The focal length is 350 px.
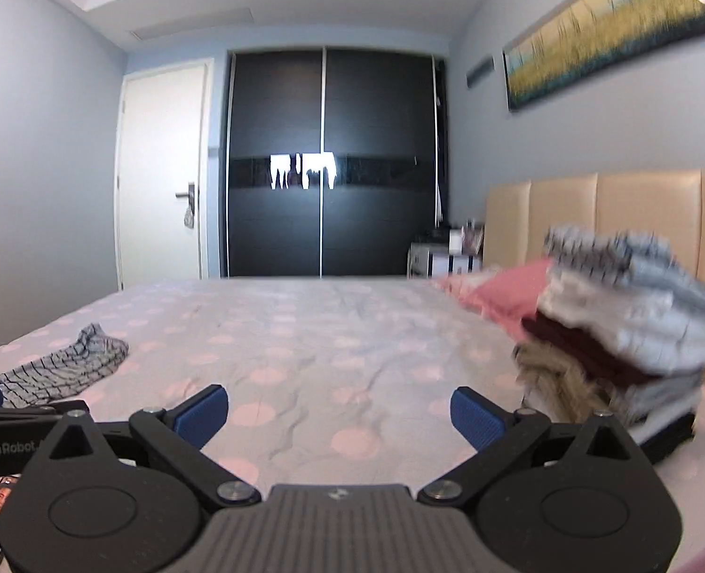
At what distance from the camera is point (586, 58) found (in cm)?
96.0

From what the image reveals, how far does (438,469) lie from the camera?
1.326 feet

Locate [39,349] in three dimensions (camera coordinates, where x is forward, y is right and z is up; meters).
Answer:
(0.669, -0.849, -0.158)

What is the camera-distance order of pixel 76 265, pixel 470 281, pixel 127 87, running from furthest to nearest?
1. pixel 127 87
2. pixel 76 265
3. pixel 470 281

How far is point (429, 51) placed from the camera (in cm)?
238.3

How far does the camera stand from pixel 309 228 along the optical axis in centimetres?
263.5

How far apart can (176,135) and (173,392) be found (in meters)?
2.470

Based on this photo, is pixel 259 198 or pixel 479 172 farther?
pixel 259 198

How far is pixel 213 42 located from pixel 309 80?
0.888 m

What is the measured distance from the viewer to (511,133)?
1687 mm

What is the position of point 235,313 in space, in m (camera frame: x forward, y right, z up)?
(1.123, -0.385, -0.085)

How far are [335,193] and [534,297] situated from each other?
6.284ft

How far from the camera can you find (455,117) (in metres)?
2.421

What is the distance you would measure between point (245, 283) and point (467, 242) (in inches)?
50.83

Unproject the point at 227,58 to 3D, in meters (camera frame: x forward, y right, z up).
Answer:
(2.265, -0.963, 1.830)

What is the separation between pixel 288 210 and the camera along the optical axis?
8.531 feet

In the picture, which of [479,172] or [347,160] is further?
[347,160]

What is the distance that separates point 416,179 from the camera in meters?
2.641

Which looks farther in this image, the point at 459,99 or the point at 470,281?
the point at 459,99

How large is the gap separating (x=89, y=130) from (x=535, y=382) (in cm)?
286.7

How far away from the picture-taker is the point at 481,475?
61mm

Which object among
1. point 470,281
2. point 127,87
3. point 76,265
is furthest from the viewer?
point 127,87

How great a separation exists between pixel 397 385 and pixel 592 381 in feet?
1.230
